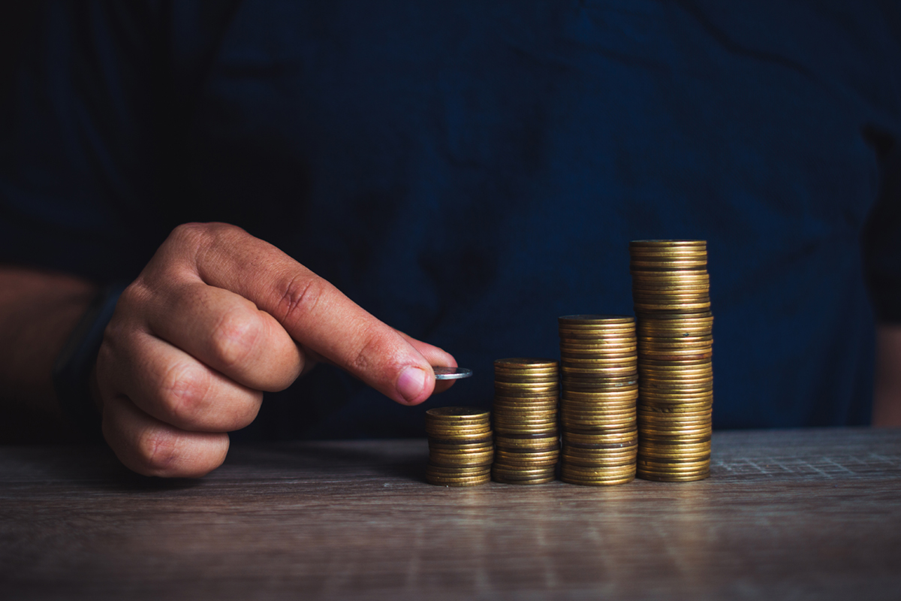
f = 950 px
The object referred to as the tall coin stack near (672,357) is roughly 7.7cm long.
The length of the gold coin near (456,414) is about 2.0cm.
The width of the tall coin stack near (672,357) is 2.3cm.
